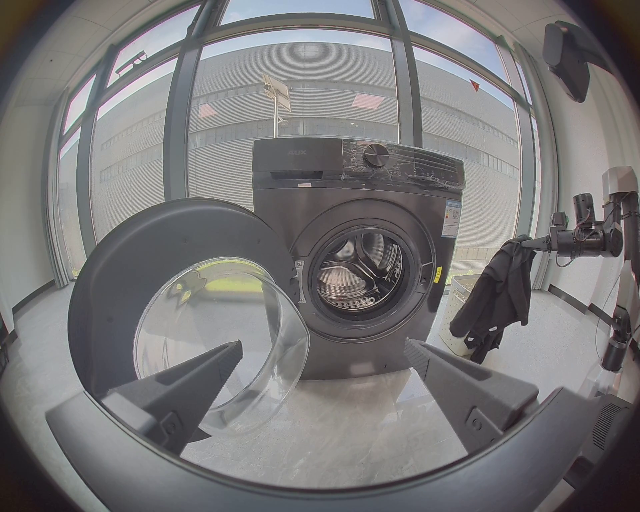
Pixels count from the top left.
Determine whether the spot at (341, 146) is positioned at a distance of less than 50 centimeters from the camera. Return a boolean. true
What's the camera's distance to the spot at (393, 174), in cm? The depth is 38 centimeters.
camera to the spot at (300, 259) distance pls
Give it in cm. Looks like 46 centimeters.
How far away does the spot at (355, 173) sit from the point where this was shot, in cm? Close to 38 centimeters.
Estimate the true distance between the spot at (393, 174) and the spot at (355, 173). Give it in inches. 4 inches
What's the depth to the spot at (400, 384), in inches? It's roughly 23 inches from the lens.
